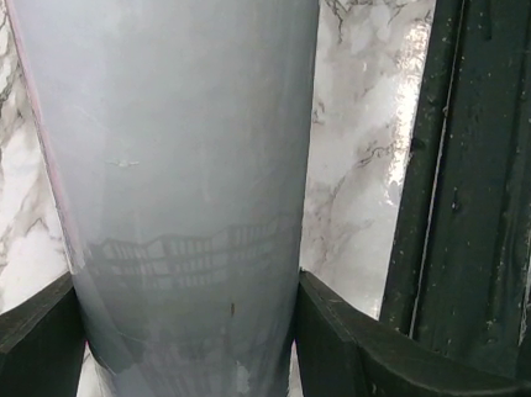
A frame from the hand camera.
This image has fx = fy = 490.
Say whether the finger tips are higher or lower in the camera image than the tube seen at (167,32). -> lower
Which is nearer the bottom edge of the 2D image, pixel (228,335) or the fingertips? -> pixel (228,335)
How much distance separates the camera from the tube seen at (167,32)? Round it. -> 8 centimetres
